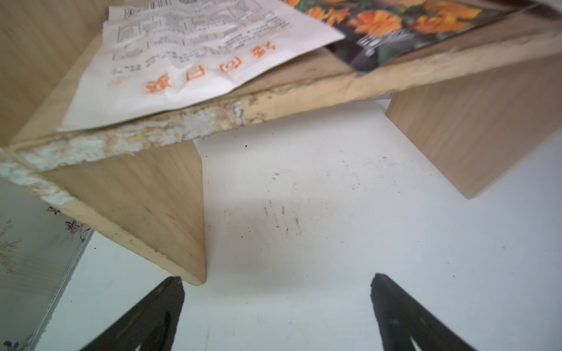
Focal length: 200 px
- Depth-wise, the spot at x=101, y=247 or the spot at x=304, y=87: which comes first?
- The spot at x=304, y=87
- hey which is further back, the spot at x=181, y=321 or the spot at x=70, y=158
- The spot at x=181, y=321
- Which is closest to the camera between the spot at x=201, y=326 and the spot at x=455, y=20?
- The spot at x=455, y=20
